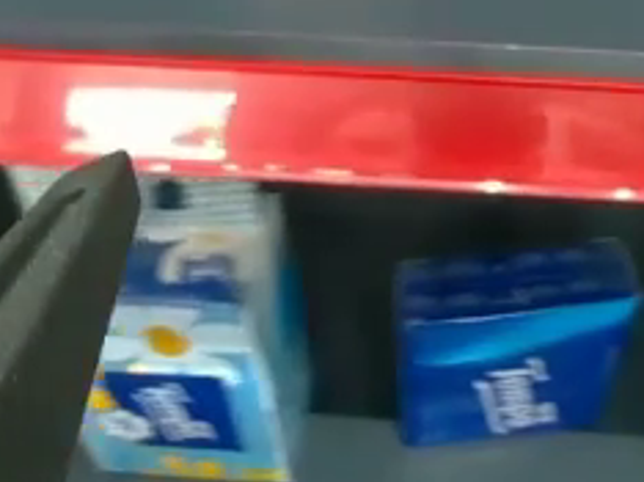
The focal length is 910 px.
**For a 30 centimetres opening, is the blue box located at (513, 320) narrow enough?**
yes

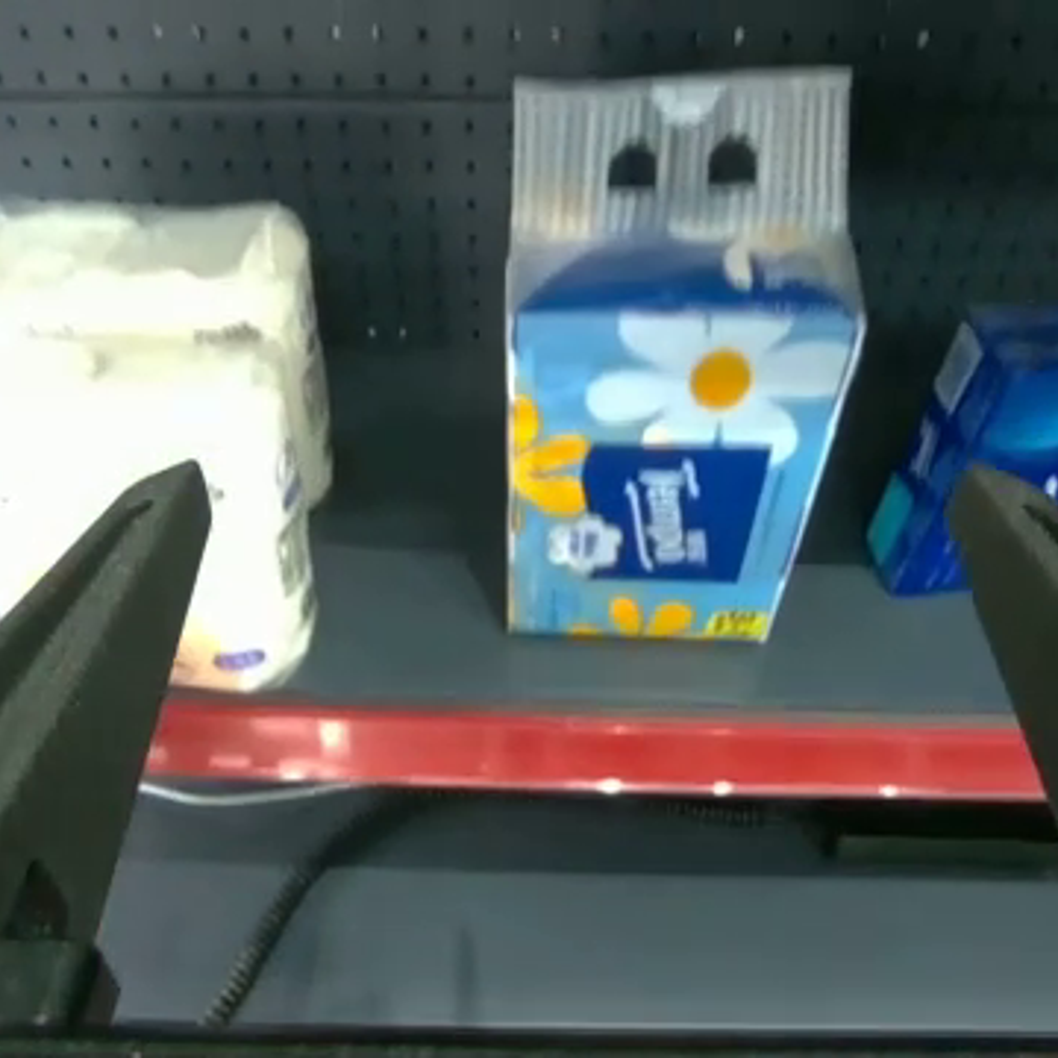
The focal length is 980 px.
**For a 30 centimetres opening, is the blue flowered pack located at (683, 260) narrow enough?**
yes

